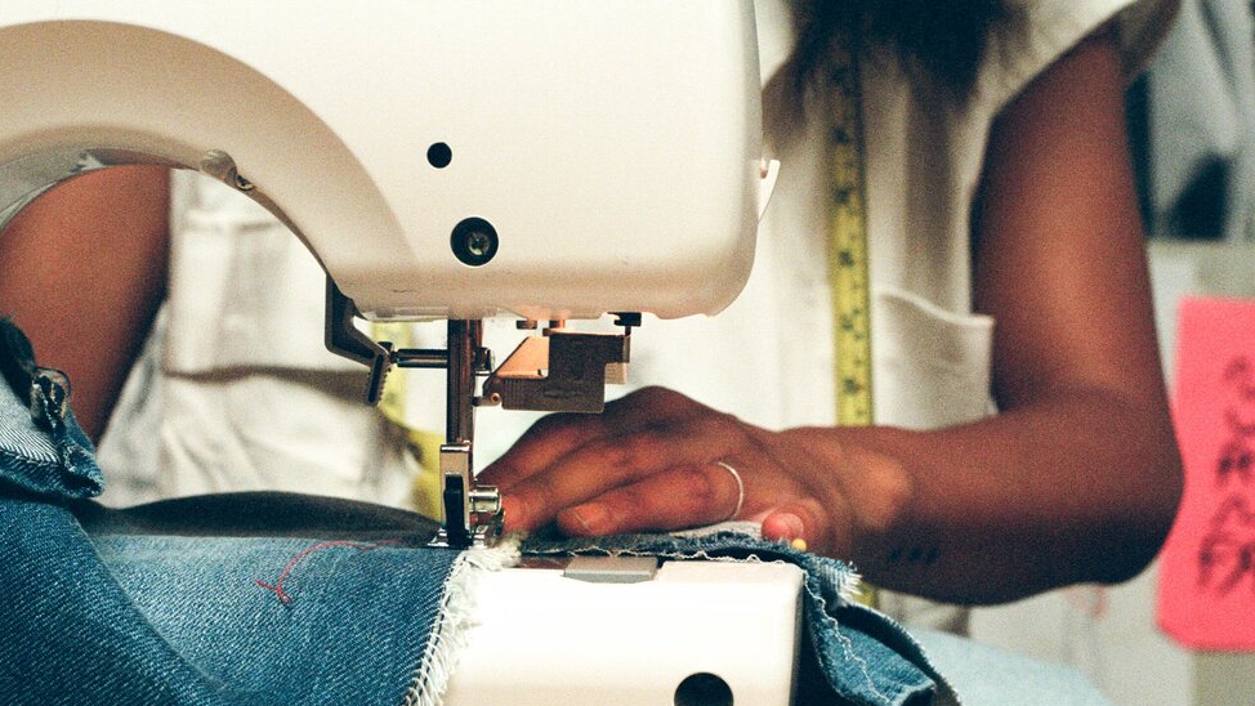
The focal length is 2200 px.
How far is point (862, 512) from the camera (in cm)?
89.2
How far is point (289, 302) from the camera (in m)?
1.031
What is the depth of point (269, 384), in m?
1.032
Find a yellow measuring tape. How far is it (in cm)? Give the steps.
Location: (848, 246)
Edge pixels: (839, 43), (867, 603)
Span in pixels = √((867 - 839)² + (603 - 43)²) = 561 px
True span ≈ 27.0 cm
Depth = focal length · true span / span in pixels = 2200 · 27.0 / 561 = 105.9 cm
